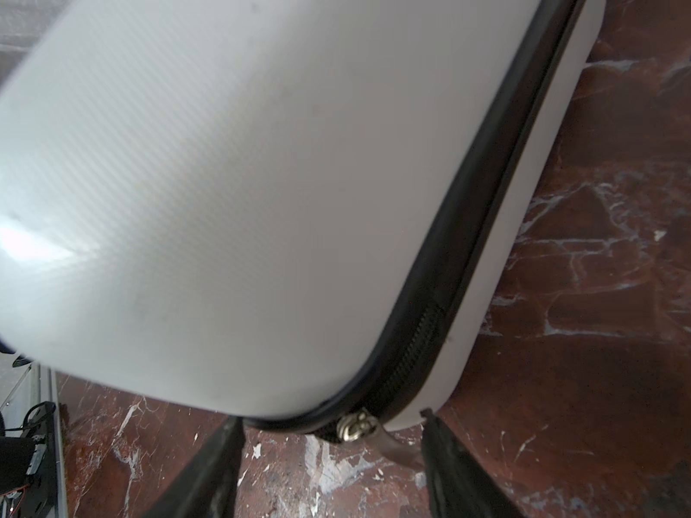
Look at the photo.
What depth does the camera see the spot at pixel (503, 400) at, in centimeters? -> Looks like 17.3 cm.
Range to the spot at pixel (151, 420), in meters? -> Around 0.317 m.
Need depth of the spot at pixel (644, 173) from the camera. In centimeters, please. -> The camera is 19.0 cm from the spot at pixel (644, 173).
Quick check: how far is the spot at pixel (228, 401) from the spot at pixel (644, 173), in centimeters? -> I get 25.5 cm.
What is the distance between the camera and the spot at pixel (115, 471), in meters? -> About 0.310 m from the camera.
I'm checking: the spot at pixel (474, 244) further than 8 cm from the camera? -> Yep.
